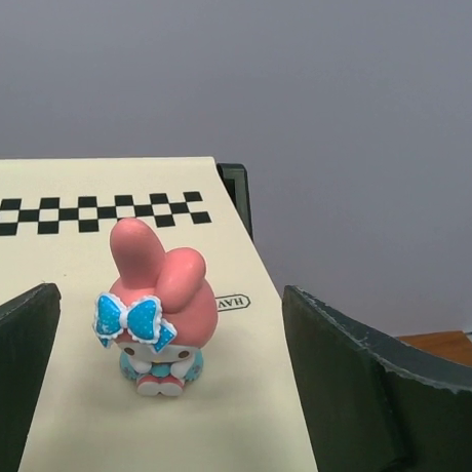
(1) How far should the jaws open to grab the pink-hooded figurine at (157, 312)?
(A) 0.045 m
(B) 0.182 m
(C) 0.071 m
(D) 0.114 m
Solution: A
